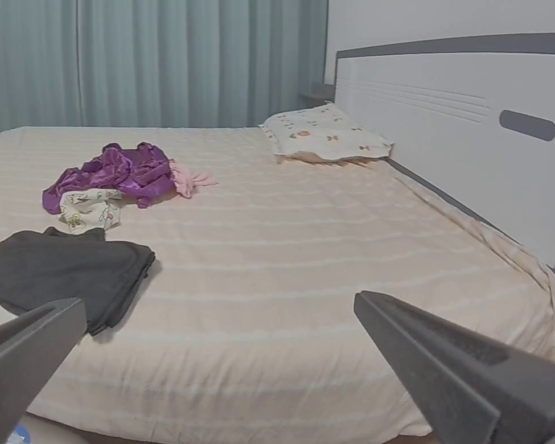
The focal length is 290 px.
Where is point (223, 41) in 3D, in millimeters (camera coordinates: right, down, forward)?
(-311, -1138, 1625)

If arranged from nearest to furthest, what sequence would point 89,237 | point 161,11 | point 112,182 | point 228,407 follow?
point 228,407 → point 89,237 → point 112,182 → point 161,11

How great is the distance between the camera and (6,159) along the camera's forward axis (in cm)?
84.3

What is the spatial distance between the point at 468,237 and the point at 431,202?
0.567ft

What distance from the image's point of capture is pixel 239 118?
74.62 inches

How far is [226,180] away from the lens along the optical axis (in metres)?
0.880

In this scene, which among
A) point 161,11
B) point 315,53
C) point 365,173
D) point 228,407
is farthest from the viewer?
point 315,53

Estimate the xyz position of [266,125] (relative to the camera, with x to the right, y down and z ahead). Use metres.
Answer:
(-0.047, -0.507, 1.523)

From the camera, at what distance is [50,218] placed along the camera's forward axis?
562mm

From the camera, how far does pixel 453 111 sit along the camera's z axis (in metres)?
0.742

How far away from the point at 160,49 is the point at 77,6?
0.682 metres

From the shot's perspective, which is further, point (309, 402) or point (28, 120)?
point (28, 120)

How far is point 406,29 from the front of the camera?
0.909 m

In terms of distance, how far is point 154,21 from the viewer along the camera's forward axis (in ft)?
4.841

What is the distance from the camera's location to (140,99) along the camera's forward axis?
5.585 ft

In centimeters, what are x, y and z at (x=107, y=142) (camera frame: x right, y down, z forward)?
(-78.1, -34.8, 117.7)

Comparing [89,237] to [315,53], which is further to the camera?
[315,53]

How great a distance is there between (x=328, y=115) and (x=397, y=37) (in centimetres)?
51.0

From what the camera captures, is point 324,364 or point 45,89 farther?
point 45,89

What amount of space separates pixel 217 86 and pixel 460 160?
1527mm

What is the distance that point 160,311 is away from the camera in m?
0.410

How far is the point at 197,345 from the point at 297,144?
0.845 m

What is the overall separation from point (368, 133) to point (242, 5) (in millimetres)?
1209
